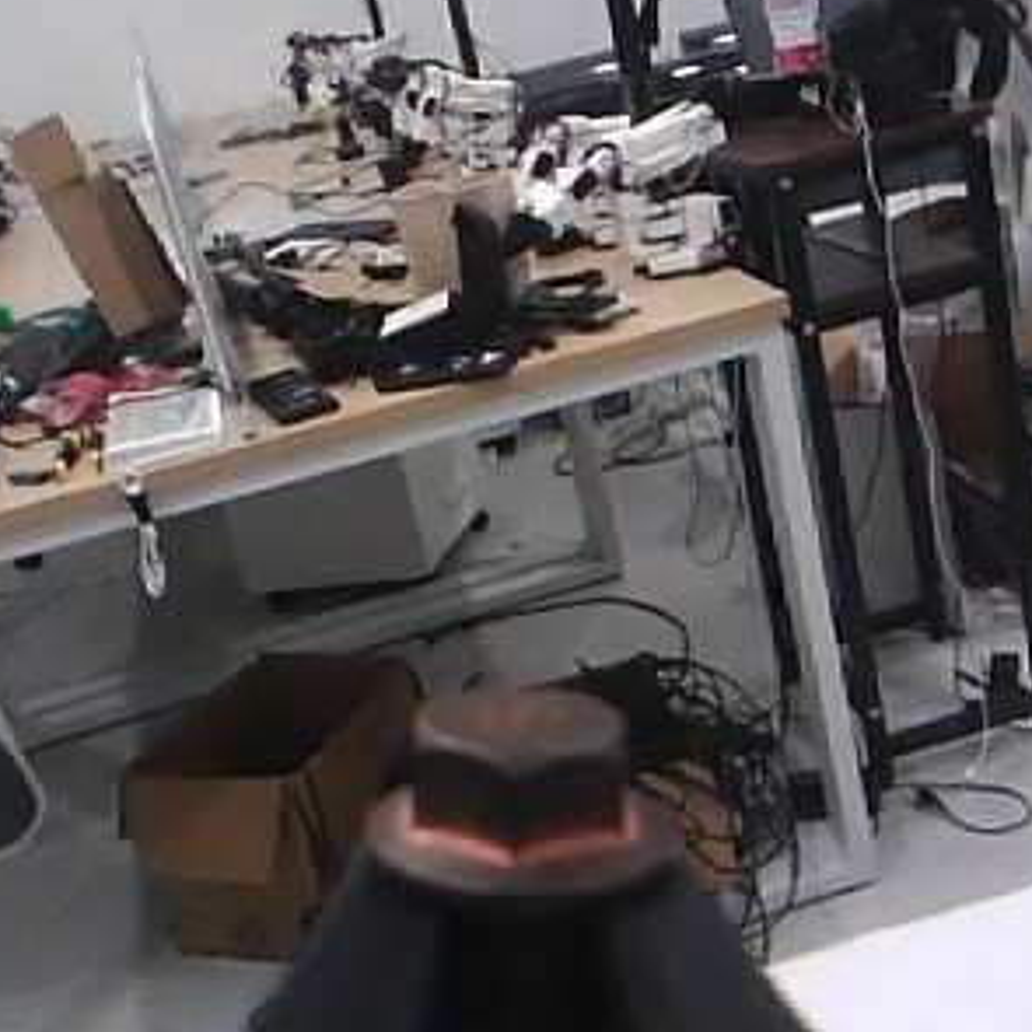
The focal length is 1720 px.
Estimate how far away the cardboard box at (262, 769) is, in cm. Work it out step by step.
Physical size ≈ 41.9 cm
Edges: (171, 937), (325, 654)
Size in the image = sqrt((325 - 171)^2 + (937 - 654)^2) = 322 px
Depth = focal length * physical size / size in the image = 1720 * 41.9 / 322 = 223.8 cm
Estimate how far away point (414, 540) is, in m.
3.146
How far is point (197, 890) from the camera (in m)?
2.133
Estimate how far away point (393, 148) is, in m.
3.267
